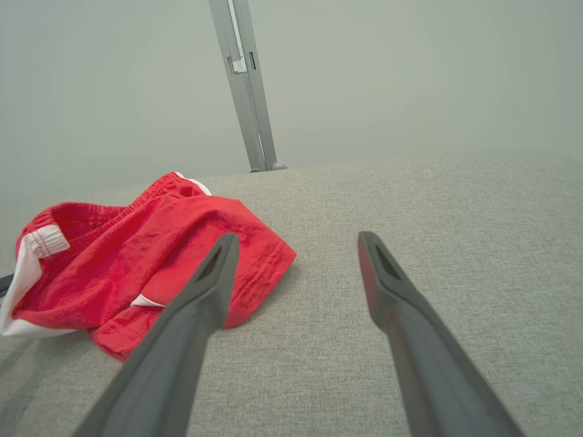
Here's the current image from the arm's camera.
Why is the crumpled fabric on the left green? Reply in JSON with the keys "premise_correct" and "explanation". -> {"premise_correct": false, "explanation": "The crumpled fabric on the left is not green; it is red with some white parts."}
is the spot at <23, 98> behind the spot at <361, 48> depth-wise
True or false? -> true
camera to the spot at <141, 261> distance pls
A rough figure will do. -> 9 in
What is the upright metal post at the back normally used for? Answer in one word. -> Support
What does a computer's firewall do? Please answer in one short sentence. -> It filters network traffic to block unwanted connections.
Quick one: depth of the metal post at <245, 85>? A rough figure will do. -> 24 in
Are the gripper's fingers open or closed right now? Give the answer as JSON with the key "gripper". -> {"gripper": "open"}
